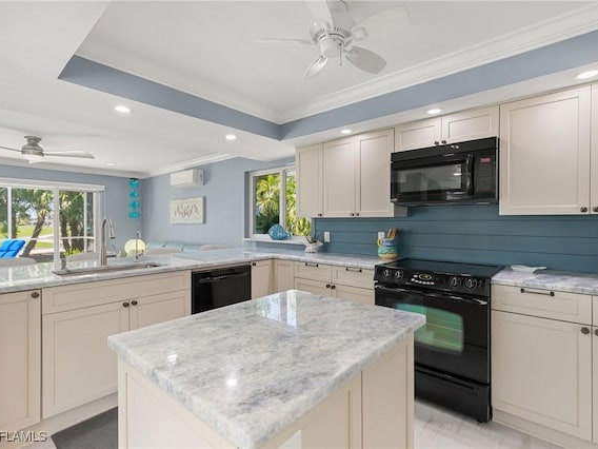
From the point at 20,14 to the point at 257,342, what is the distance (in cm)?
182

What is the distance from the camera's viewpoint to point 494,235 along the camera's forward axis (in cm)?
255

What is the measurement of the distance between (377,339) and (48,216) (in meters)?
7.27

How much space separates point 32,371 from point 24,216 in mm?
5408

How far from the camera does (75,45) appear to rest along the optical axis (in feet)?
5.63

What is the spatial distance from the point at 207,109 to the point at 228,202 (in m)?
2.39

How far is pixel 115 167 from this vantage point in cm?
642

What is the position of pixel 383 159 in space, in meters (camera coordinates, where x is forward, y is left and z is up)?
(2.92, -0.81, 0.61)

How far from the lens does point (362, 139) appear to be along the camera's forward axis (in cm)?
307

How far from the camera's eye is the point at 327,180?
337 centimetres

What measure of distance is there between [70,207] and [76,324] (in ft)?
17.6

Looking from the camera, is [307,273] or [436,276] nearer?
[436,276]

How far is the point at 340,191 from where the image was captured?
3268mm

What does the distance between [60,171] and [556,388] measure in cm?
771

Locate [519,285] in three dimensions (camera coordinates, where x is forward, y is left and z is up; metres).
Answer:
(1.94, -1.41, -0.39)

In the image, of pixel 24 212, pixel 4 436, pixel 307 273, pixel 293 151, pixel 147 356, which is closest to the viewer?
pixel 147 356

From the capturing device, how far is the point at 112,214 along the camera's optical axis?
6.83 metres

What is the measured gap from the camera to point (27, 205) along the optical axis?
237 inches

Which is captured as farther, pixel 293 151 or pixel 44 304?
pixel 293 151

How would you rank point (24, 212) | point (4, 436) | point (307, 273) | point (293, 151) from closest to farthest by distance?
1. point (4, 436)
2. point (307, 273)
3. point (293, 151)
4. point (24, 212)

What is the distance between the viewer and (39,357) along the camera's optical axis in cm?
200

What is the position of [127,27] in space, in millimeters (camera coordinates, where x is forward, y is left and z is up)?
(1960, 1052, 1213)
